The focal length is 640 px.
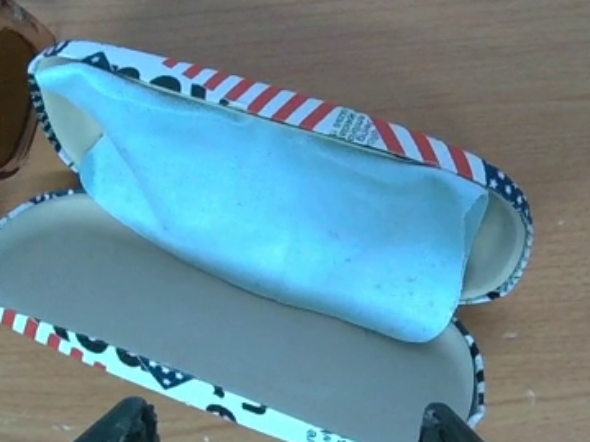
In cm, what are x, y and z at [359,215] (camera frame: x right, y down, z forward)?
(1.8, -0.2, 18.5)

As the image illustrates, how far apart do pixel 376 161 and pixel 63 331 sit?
0.100 metres

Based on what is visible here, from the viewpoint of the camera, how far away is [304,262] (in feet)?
0.660

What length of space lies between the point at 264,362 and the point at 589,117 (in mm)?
131

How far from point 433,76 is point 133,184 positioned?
10.9cm

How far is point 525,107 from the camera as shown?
0.214 m

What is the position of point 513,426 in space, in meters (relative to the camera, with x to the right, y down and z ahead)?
(0.068, 0.064, 0.202)

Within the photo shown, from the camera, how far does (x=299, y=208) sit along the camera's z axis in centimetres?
19.3

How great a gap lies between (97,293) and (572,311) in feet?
0.490

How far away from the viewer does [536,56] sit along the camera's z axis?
0.216 metres

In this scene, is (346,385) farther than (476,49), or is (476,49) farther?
(476,49)

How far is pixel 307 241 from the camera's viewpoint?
0.197 meters

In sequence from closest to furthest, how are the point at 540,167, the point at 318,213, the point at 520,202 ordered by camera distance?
the point at 520,202
the point at 318,213
the point at 540,167

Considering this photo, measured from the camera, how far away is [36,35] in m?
0.232

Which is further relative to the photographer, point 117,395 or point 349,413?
point 117,395

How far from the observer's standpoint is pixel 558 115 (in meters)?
0.212

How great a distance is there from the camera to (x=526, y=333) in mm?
205

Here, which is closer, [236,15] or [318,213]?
[318,213]

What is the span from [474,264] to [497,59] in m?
0.075

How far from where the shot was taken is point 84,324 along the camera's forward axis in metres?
0.185

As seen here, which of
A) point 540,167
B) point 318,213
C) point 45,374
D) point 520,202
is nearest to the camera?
point 520,202

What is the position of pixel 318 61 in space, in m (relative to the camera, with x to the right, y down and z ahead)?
(0.008, -0.057, 0.229)

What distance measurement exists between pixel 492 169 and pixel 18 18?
16.7 centimetres
